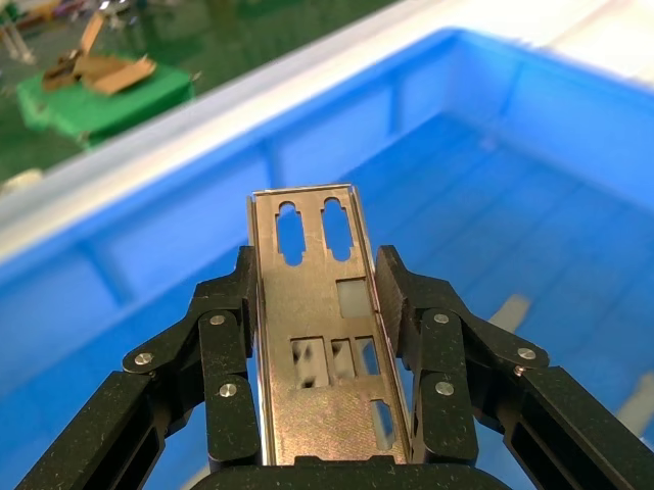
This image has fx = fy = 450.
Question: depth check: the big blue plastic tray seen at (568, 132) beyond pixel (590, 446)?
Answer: Yes

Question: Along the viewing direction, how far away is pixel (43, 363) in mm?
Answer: Close to 241 mm.

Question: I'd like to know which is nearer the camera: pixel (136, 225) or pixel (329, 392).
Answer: Pretty sure it's pixel (329, 392).

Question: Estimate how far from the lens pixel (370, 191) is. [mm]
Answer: It's roughly 329 mm from the lens.

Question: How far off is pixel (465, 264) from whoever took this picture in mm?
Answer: Depth: 279 mm.

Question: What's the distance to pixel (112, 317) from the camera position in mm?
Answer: Around 258 mm.

